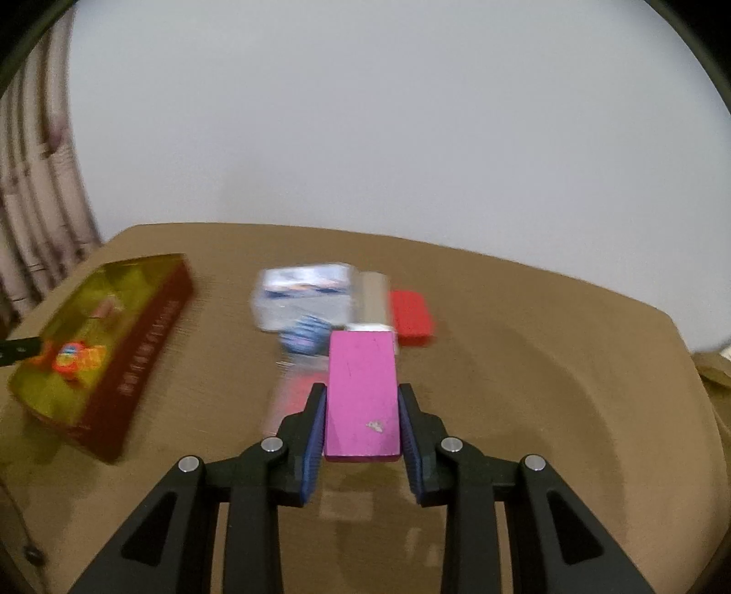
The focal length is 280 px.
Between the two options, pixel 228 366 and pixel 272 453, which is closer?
pixel 272 453

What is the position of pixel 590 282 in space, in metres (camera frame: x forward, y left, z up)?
(0.325, -0.352, 0.041)

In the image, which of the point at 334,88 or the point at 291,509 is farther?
the point at 334,88

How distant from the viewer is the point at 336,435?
0.098 m

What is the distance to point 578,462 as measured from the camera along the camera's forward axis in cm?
14.8

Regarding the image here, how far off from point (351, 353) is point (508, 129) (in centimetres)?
32.1

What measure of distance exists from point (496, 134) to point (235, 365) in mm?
374

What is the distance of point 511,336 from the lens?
24.9 cm

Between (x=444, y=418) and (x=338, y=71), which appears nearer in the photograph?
(x=444, y=418)

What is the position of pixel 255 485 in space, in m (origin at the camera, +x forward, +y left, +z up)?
(0.057, 0.027, -0.045)

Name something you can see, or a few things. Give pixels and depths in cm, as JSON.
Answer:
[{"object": "pink rectangular block", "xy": [361, 393], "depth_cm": 10.9}, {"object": "red block", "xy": [411, 318], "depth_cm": 24.8}, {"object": "tin", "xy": [151, 329], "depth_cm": 20.8}]

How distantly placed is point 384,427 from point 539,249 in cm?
35.5

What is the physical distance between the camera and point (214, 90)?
29.1 cm

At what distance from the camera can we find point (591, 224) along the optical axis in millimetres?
276

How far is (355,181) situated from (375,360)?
11.95 inches

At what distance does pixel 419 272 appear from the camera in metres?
0.324

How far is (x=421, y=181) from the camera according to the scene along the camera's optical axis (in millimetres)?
327

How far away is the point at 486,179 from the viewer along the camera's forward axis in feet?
0.982
